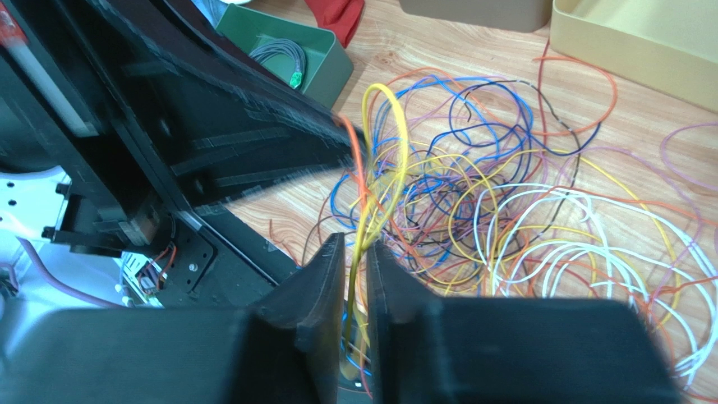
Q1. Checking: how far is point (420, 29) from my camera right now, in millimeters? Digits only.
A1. 446

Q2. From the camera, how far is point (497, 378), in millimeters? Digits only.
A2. 30

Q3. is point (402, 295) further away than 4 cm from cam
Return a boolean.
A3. True

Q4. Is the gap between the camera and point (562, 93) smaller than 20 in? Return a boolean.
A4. True

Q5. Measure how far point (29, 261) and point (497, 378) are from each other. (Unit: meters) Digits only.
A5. 0.852

